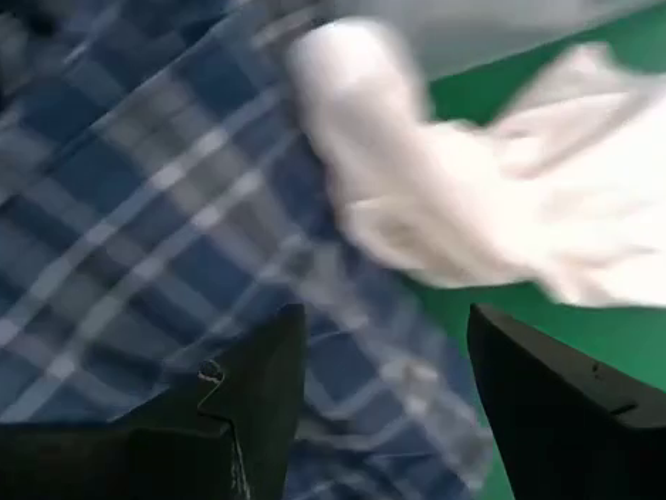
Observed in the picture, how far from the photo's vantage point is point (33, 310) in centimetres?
14.4

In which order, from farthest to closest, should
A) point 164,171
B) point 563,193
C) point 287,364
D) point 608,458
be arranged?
point 563,193 > point 164,171 > point 287,364 > point 608,458

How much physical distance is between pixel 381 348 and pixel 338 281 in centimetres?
3.1

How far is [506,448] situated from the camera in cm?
8.7

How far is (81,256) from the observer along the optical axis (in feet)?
0.477

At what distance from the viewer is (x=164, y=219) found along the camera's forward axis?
0.149m

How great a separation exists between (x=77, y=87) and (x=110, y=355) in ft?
0.273

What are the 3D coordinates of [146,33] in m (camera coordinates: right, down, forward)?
(-0.061, -0.071, 0.154)

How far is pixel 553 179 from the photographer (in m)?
0.212

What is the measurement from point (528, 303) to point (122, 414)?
8.06 inches

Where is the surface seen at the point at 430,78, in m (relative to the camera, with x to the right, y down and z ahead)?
(0.053, -0.092, 0.246)

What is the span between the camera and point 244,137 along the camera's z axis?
0.528ft

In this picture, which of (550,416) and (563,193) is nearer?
(550,416)

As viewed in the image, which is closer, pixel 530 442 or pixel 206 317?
pixel 530 442

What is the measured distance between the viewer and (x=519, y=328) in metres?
0.089

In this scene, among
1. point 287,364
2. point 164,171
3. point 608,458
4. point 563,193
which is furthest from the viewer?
point 563,193

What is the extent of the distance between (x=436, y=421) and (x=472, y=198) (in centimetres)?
9.4

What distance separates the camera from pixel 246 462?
2.43 inches

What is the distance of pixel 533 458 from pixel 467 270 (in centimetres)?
13.1

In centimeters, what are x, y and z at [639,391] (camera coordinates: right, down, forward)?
(4.5, 2.1, 6.4)

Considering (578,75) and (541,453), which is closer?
(541,453)

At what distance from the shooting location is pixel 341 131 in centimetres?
16.8

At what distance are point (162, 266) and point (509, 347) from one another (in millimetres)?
109
